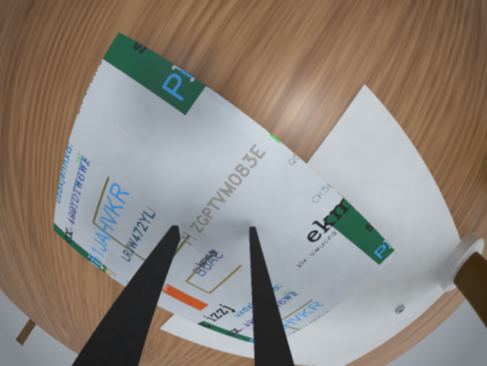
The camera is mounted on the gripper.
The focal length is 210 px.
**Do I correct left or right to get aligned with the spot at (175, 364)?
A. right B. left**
B

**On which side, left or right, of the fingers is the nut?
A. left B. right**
B

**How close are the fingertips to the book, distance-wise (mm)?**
26 millimeters

